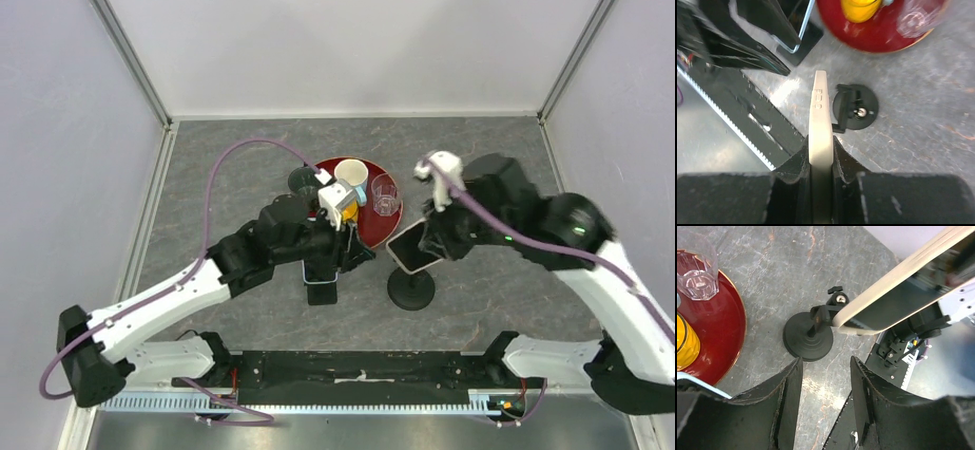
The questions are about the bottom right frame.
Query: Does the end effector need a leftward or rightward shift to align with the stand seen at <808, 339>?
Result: left
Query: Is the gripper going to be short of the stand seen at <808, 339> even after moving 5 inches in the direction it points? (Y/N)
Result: Y
